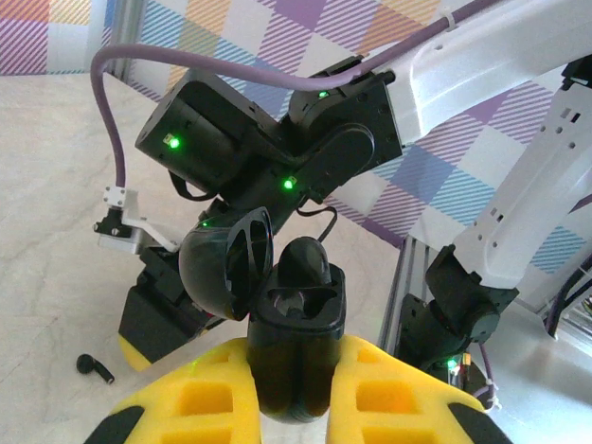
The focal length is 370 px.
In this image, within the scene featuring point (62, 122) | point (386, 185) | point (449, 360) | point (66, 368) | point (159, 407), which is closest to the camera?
point (159, 407)

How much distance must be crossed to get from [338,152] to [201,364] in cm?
18.7

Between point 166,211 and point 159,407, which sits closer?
point 159,407

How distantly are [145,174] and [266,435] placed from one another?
15.50 inches

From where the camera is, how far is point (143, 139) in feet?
0.763

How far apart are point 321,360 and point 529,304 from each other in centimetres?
79.7

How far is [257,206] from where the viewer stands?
10.69 inches

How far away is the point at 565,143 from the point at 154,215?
0.447 m

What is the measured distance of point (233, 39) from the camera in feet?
2.426

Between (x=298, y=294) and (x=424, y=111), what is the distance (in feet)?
0.681

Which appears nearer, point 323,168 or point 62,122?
point 323,168

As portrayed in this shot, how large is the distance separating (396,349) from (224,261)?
44.4cm

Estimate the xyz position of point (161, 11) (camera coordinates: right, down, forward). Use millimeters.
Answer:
(-280, -437, 764)

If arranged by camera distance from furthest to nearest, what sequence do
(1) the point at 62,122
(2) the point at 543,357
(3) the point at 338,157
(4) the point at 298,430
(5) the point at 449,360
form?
(2) the point at 543,357 > (1) the point at 62,122 > (5) the point at 449,360 > (4) the point at 298,430 > (3) the point at 338,157

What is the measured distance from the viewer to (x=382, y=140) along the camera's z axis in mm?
252

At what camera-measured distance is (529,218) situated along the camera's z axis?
1.136 feet

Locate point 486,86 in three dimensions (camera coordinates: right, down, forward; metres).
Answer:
(0.129, -0.092, 0.252)

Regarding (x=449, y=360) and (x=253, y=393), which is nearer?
(x=253, y=393)

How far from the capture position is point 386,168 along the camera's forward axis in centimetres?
73.1

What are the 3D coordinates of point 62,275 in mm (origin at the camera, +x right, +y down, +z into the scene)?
(-224, 51, 352)

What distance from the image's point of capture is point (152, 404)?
0.201 feet

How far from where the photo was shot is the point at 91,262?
1.237ft

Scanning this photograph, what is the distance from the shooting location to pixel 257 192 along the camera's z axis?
0.887ft
